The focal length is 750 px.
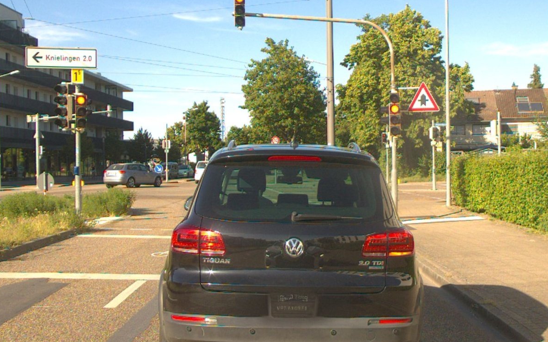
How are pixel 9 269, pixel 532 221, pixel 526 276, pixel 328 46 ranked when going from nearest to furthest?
pixel 526 276, pixel 9 269, pixel 532 221, pixel 328 46

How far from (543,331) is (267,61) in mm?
63839

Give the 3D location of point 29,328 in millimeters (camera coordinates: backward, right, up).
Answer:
(-7035, -2256, -1395)

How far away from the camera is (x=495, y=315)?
735 cm

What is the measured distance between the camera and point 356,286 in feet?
15.2

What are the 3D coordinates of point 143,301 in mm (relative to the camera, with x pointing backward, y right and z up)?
(-8499, -1470, -1398)

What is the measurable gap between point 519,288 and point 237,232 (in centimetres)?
502

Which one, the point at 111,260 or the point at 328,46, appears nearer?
the point at 111,260

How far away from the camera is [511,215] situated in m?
17.3

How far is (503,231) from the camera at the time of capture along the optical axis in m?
15.3

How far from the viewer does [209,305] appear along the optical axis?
15.8ft

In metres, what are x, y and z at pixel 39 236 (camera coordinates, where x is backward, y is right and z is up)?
(-14.25, -4.39, -1.17)

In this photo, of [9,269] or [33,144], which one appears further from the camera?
[33,144]

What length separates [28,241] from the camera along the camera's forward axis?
1331cm

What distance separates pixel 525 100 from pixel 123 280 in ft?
229

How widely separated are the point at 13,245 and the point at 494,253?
7.75 meters

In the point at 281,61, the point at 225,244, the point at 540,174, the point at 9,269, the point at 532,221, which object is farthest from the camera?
the point at 281,61

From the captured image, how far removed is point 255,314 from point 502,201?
1440 cm

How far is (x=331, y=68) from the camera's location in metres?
51.5

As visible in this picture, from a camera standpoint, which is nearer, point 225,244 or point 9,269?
point 225,244

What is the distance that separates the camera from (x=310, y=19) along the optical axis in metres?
19.5

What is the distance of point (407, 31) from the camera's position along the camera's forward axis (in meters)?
49.6

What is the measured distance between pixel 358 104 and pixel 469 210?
30.6 m
